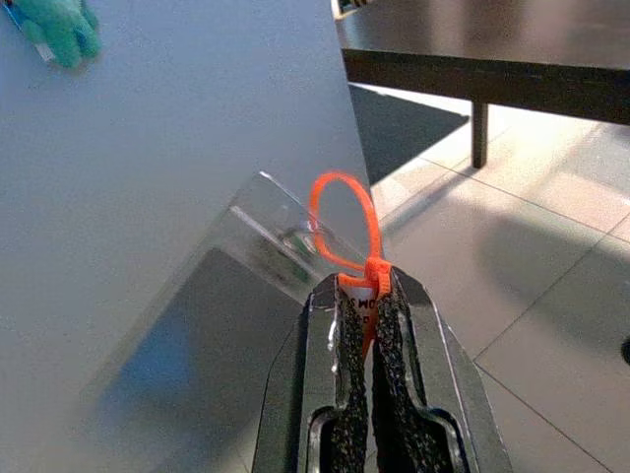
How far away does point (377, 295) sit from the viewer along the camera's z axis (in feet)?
0.321

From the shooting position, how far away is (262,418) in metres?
0.068

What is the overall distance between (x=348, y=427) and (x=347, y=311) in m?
0.027

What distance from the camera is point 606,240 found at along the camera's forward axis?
1.028 meters

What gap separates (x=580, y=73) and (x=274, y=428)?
0.519 metres

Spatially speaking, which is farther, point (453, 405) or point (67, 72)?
point (67, 72)

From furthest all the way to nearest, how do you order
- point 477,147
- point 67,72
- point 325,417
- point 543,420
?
point 477,147
point 543,420
point 67,72
point 325,417

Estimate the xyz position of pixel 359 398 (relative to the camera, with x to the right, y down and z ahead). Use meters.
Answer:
(0.008, 0.030, 0.074)

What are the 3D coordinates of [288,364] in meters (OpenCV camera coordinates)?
(-0.006, 0.024, 0.075)

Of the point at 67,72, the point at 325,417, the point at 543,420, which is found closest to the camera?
the point at 325,417

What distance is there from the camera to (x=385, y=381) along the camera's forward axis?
7.4 cm

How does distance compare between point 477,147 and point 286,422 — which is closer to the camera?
point 286,422

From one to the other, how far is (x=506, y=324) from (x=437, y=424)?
96.4 centimetres

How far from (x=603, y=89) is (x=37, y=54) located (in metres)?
0.595

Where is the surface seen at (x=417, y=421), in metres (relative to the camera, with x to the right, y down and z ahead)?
(0.016, 0.030, 0.065)

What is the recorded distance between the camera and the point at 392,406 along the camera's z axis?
0.070 meters

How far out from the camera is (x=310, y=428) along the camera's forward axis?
6.2cm

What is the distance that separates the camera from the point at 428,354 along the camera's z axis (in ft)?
0.237

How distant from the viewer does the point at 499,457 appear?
2.37 inches

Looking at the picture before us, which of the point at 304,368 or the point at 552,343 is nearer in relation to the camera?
the point at 304,368

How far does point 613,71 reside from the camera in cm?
41.6
